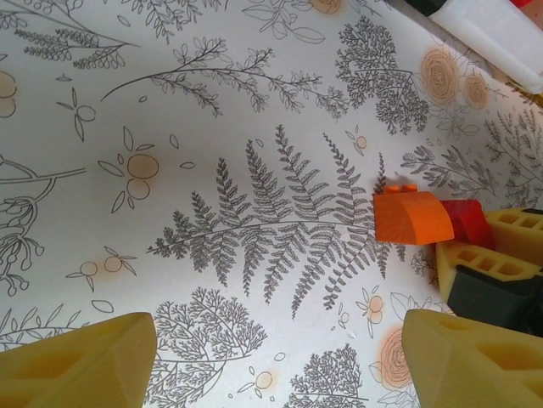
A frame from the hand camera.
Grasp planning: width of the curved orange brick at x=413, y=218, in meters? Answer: 0.041 m wide.
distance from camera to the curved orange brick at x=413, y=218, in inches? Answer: Maybe 7.2 in.
